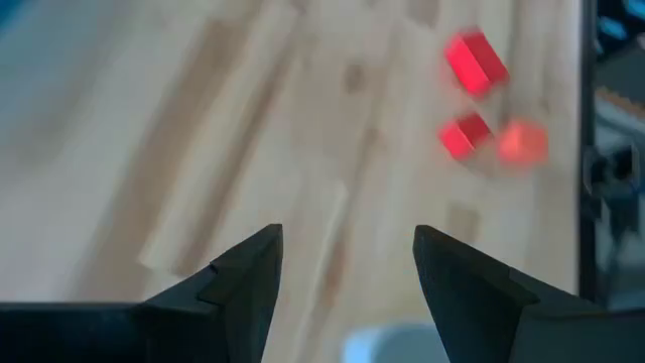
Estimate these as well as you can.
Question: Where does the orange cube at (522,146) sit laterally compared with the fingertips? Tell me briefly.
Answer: Roughly 17.1 centimeters right.

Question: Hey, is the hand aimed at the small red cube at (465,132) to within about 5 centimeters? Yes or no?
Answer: No

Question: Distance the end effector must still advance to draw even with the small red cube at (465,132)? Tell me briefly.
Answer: 19.2 centimeters or so.

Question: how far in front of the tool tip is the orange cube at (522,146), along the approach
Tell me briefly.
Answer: It's 19.5 centimeters.

